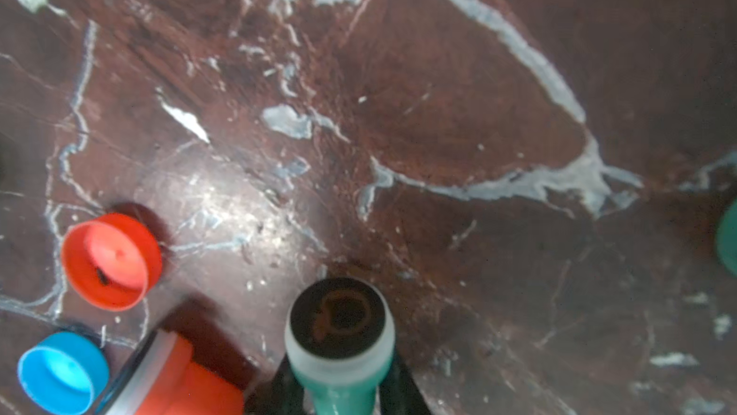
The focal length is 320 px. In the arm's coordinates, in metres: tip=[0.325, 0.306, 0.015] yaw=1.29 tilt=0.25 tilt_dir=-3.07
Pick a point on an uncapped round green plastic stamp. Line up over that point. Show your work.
Uncapped round green plastic stamp: pixel (339, 359)
Going straight down, the gripper lands at: (341, 362)
Gap right in the picture ≈ 0.000 m
Gap up in the picture ≈ 0.020 m
Picture right, in the arm's axes = (cos(yaw), sin(yaw)) = (cos(1.29), sin(1.29)) = (0.277, 0.961)
Picture up, in the arm's axes = (-sin(yaw), cos(yaw)) = (-0.961, 0.277)
Move = gap right * picture right + gap up * picture up = 0.000 * (0.277, 0.961) + 0.020 * (-0.961, 0.277) = (-0.019, 0.006) m
Goal = tip + move = (0.325, 0.306) + (-0.019, 0.006) = (0.306, 0.312) m
Length of the move = sqrt((-0.019)^2 + 0.006^2) = 0.01992 m
Already lined up (within 0.02 m)? 0.01992 < 0.02, so yes
